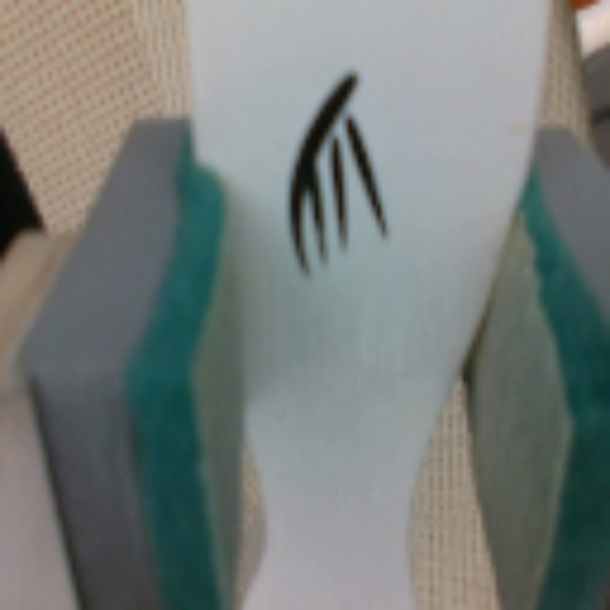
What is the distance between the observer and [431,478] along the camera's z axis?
0.170 m

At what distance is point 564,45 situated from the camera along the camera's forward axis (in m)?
0.145

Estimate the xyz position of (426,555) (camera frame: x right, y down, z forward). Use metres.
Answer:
(0.037, 0.056, 0.177)

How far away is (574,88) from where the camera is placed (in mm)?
148

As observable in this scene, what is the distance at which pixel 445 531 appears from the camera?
0.575 feet

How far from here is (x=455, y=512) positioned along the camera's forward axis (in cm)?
17.3

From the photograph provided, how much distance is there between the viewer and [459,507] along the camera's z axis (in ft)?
0.567

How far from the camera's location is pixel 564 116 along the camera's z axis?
0.490 feet

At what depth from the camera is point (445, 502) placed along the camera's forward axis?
0.566ft

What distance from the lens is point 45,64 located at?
135 millimetres
